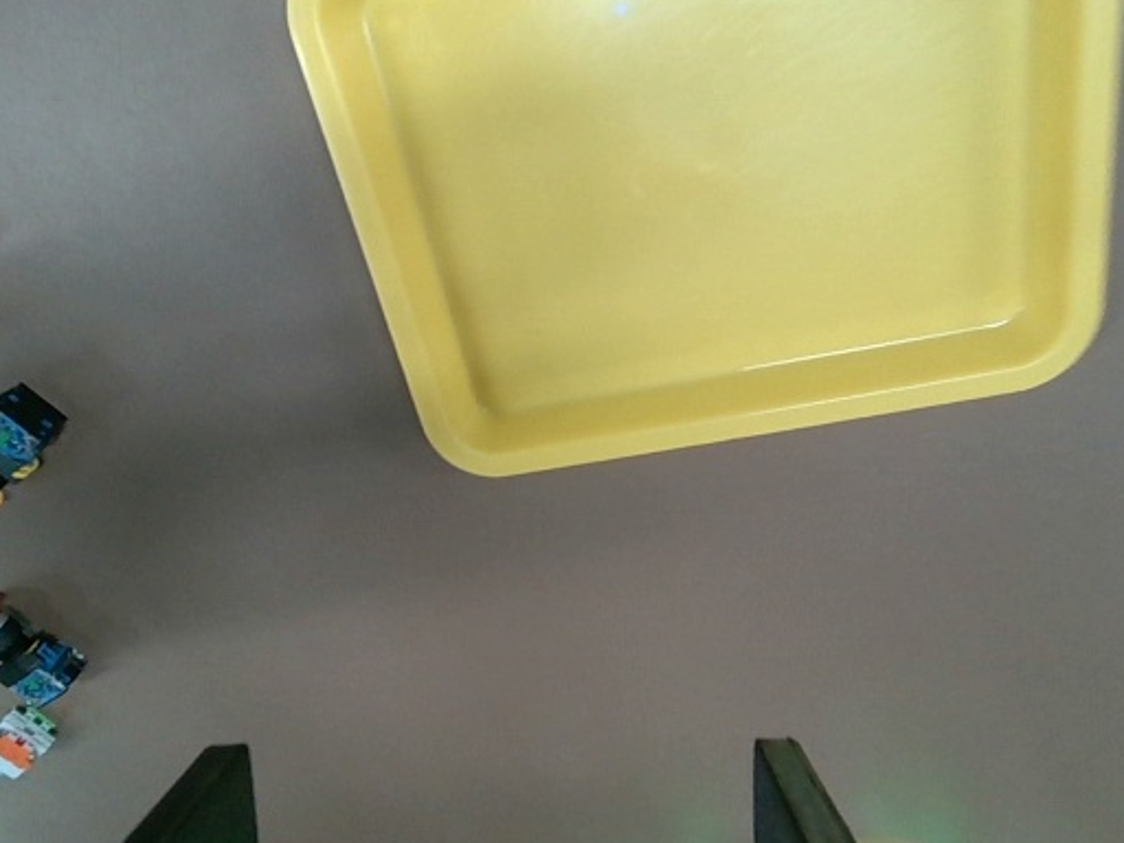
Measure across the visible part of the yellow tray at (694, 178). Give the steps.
Actual size: about 34.0 cm
Opposite edges: (347, 195), (1109, 195)
Size in the image = 1109 - 347 = 762 px
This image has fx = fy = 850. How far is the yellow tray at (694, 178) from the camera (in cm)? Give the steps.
Depth = focal length * actual size / size in the image = 850 * 34.0 / 762 = 37.9 cm
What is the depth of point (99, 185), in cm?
42.9
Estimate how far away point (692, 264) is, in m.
0.422
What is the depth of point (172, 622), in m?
0.568
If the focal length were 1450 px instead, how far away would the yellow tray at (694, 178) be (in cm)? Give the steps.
Depth = focal length * actual size / size in the image = 1450 * 34.0 / 762 = 64.7 cm
